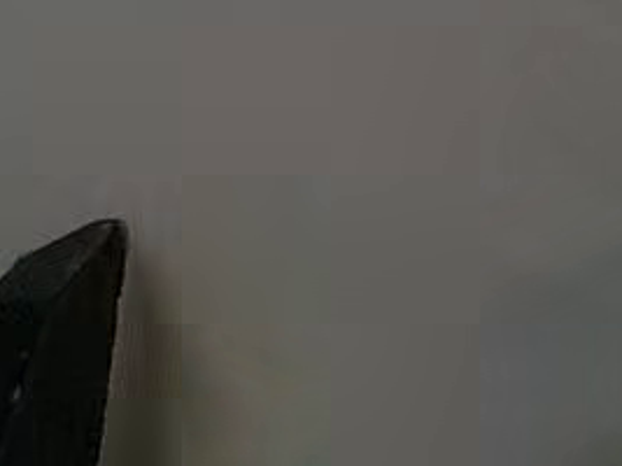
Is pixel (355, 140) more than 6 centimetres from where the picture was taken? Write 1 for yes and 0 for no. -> 1
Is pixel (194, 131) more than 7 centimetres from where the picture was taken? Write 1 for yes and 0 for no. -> 1
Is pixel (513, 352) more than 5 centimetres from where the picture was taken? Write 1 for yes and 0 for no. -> 1
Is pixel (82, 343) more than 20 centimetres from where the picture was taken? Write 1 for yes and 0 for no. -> 0
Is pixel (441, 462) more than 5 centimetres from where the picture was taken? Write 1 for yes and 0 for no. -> 1
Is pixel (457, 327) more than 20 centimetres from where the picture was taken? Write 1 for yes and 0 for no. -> 0
